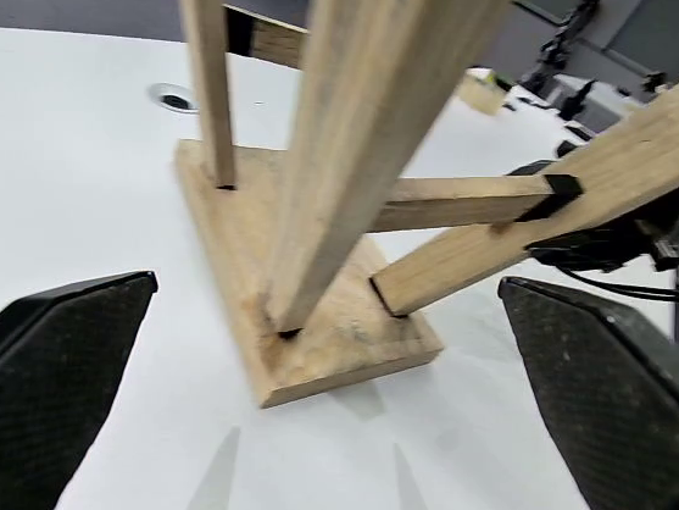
Tell me the distance from the viewpoint to pixel (199, 151). (Unit: cm) Answer in JSON. -> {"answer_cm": 30.8}
distance from camera to pixel (54, 42) in cm? Answer in JSON. -> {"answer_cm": 37.4}
How much distance separates the camera from pixel (625, 153) in cm? Answer in JSON. -> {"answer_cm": 18.0}
I'd like the distance from the camera to pixel (228, 151). (Unit: cm) Answer in JSON. -> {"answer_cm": 26.7}
From this vantage point, how far off is pixel (231, 228) in cm? Answer in JSON. -> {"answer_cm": 25.9}
How far from the camera would you say pixel (50, 427) is in cm? Answer in JSON. -> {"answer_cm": 6.1}
How far does the camera sit from pixel (549, 167) in cm? Answer in JSON. -> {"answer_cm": 20.6}
